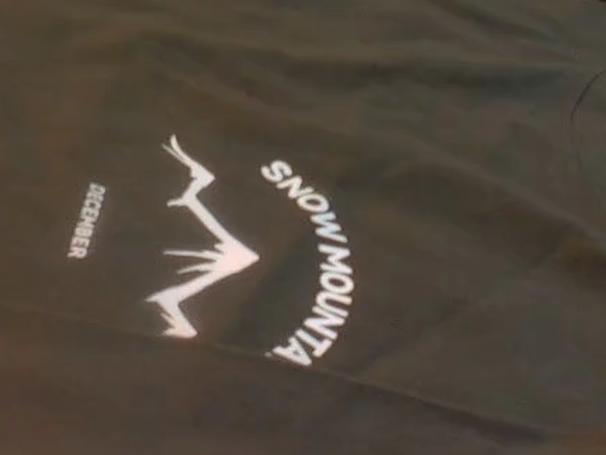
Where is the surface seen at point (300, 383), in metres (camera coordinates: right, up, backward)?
(-0.001, -0.038, -0.311)

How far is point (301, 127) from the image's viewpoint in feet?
1.292

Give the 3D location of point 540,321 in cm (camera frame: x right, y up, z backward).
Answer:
(6.7, -2.7, -35.5)

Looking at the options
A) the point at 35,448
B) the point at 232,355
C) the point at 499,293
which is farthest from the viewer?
the point at 499,293

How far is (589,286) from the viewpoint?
0.374m

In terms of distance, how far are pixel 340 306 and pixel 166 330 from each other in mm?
50

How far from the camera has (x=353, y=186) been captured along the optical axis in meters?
0.379

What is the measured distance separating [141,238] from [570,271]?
129 mm

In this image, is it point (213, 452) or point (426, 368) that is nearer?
point (213, 452)

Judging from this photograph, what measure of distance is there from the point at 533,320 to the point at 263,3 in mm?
159

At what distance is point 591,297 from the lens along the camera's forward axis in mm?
370

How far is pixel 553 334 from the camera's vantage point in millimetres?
352

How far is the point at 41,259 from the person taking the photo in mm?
319

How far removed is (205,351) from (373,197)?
0.089m

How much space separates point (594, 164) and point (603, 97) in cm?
4.6

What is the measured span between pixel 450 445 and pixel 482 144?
135mm

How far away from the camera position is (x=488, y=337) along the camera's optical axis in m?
0.345

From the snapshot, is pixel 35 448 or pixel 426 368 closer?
pixel 35 448

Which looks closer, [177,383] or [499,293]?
[177,383]

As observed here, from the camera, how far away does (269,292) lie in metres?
0.334

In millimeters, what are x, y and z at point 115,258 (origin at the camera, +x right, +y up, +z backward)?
(-47, -8, -326)

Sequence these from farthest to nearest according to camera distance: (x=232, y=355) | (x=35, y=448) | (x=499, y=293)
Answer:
(x=499, y=293)
(x=232, y=355)
(x=35, y=448)

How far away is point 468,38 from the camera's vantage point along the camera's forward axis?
18.42 inches
